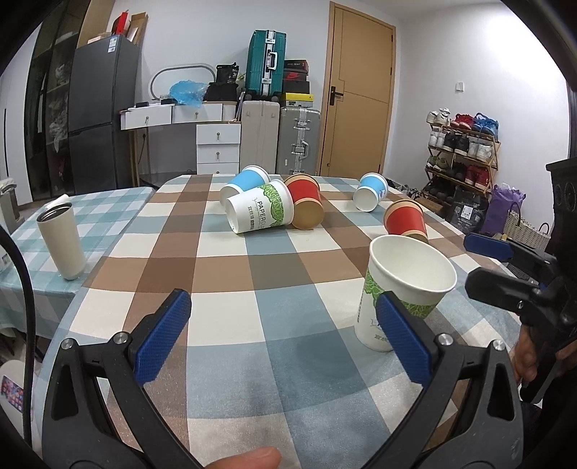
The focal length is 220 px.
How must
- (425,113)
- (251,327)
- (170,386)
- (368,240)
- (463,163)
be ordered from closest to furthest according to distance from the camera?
(170,386) → (251,327) → (368,240) → (463,163) → (425,113)

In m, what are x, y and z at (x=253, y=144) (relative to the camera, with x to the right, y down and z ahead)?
(-0.234, -0.655, 1.668)

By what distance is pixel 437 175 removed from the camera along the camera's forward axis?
1.559 meters

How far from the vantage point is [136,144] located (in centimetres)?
161.0

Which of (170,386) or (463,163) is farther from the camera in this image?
(463,163)

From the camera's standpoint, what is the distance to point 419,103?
185.0 centimetres

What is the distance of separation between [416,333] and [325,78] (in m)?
2.541

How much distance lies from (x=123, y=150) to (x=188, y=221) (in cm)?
179.5

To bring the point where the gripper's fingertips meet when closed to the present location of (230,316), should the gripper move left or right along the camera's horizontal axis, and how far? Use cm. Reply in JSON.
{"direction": "left", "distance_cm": 4.8}

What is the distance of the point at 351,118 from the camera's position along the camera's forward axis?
2246 mm

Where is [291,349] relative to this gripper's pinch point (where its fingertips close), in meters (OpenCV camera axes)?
(0.007, 0.066, 0.032)

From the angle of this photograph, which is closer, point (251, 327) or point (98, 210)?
point (251, 327)

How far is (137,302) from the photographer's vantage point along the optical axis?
0.179 m

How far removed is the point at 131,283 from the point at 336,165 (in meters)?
2.521

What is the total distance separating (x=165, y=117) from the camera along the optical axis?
4.437 feet

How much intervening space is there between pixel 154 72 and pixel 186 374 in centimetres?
240.0

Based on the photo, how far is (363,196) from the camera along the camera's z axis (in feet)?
1.443

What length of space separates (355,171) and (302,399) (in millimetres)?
2707

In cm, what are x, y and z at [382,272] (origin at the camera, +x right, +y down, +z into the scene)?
(6.4, 2.9, 13.1)

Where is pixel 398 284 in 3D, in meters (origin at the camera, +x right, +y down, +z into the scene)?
(0.072, 0.036, 0.122)

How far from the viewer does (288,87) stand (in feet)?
5.341

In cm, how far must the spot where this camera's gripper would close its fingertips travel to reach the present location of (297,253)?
16.2

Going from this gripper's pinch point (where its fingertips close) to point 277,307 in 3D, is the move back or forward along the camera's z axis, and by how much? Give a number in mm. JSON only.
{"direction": "forward", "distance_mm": 74}

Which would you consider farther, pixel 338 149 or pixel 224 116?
pixel 338 149

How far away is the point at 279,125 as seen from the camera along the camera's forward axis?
1653 millimetres

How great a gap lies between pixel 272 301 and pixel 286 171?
5.585 ft

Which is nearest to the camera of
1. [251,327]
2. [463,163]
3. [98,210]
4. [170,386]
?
[170,386]
